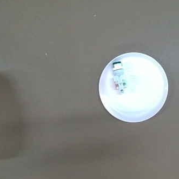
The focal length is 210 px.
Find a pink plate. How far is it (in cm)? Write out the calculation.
Location: (146, 101)
Edge pixels: (133, 52), (133, 122)
Span in the image = 122 - 52 = 70 px
Actual span ≈ 18.8 cm
Distance = focal length · actual span / span in the image = 210 · 18.8 / 70 = 56.4 cm
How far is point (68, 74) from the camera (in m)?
0.583
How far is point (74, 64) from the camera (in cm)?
57.8
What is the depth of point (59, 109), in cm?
60.0
